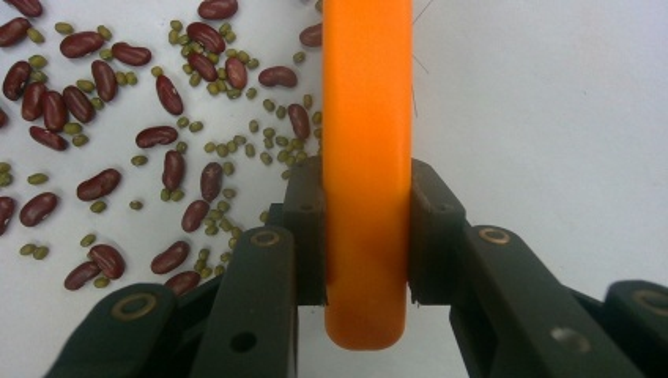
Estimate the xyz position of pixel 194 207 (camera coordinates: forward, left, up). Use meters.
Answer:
(0.143, 0.058, -0.008)

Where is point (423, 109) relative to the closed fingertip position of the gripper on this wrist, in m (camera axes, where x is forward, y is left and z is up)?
(0.040, -0.031, 0.042)

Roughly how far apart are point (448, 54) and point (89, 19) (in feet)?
0.50

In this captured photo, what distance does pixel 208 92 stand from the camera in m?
0.14

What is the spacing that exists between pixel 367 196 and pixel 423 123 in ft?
0.27

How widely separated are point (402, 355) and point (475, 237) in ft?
0.35

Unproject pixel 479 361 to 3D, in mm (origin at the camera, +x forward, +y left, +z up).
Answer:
(64, -28, -33)

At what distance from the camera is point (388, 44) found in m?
0.08

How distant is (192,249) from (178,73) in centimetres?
7.4

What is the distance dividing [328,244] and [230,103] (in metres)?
0.09

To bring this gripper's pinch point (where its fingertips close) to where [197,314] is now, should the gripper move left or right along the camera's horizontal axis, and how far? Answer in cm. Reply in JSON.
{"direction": "left", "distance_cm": 3.5}

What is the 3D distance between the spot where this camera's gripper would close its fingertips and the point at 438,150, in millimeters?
62

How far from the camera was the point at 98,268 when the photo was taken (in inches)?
5.52

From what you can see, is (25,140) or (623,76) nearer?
(25,140)

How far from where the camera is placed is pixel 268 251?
0.223 ft

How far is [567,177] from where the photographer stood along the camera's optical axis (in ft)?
0.53

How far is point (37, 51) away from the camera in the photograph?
136 millimetres

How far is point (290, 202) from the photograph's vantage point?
0.08 meters

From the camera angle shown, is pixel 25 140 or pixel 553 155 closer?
pixel 25 140

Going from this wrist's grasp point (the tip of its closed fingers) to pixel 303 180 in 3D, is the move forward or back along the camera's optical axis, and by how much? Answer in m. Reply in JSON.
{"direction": "back", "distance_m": 0.021}

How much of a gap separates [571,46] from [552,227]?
3.37 inches

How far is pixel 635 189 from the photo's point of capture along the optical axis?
16.5cm

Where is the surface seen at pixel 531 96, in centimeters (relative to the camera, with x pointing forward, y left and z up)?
(15.8, -9.2, 4.3)

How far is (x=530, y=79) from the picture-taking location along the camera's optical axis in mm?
158
